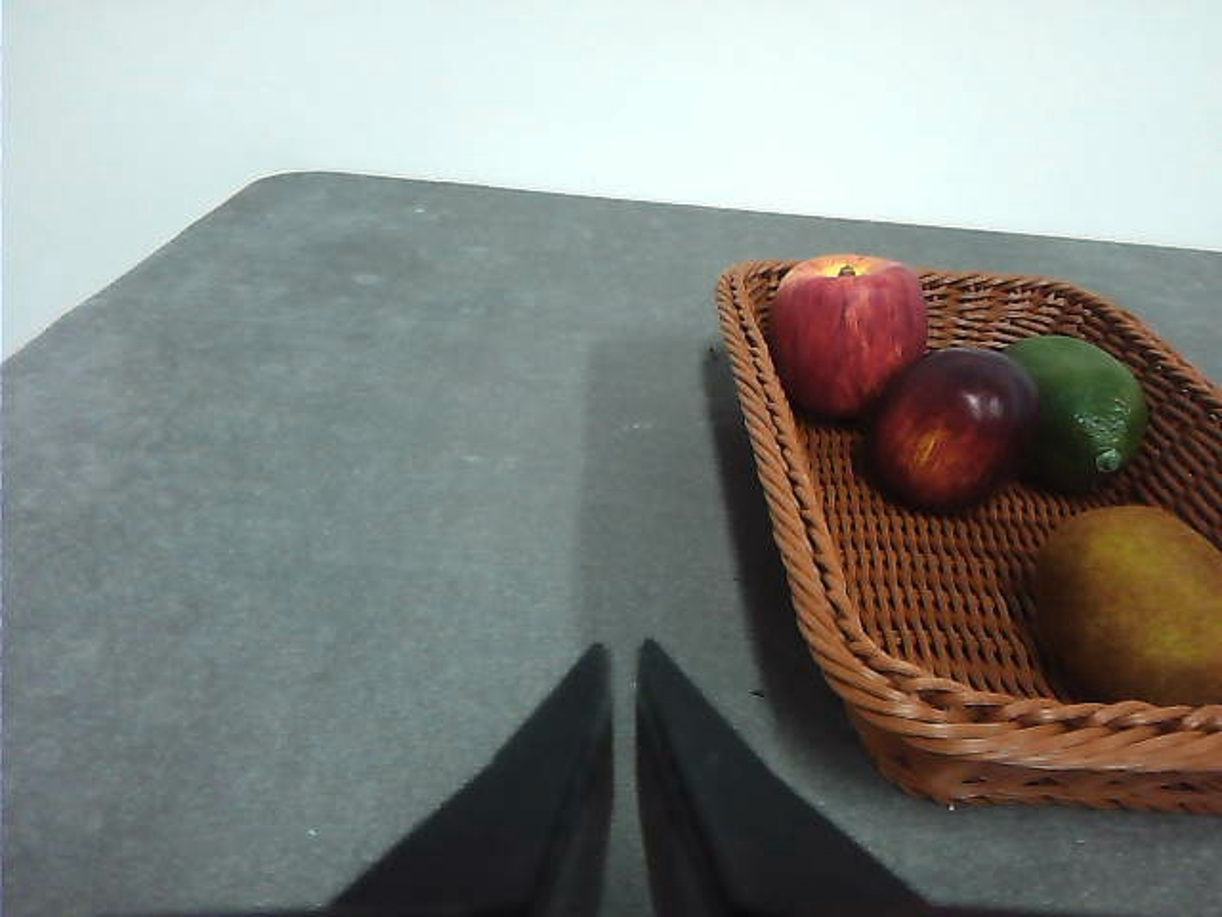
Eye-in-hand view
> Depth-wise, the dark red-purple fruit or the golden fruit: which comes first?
the golden fruit
